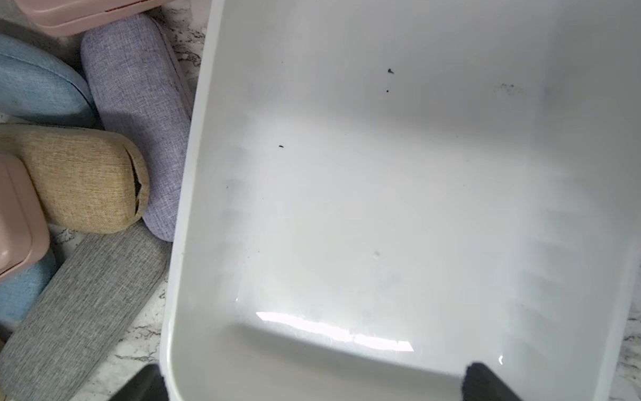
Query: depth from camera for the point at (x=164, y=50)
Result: That's 249 mm.
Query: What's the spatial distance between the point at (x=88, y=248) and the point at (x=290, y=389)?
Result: It's about 172 mm.
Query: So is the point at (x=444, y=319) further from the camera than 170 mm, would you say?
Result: yep
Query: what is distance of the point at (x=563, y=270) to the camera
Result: I'd say 238 mm.
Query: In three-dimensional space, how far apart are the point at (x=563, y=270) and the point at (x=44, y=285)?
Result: It's about 376 mm.
